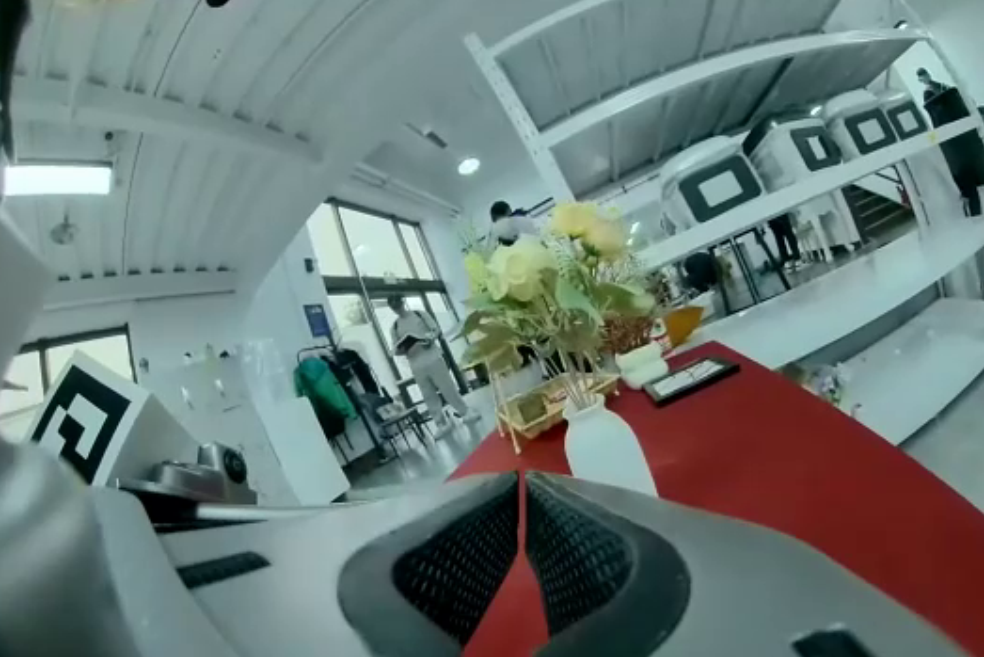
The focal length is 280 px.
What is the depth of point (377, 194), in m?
4.87
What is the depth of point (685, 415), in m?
0.36
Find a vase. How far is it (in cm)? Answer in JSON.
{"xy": [606, 448], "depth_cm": 20.2}
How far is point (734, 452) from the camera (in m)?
0.24
